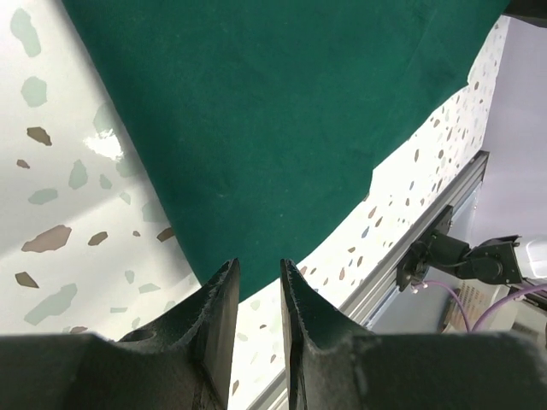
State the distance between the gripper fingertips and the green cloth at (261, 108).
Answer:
about 10.2cm
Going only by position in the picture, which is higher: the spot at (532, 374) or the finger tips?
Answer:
the finger tips
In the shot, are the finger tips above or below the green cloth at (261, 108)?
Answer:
below
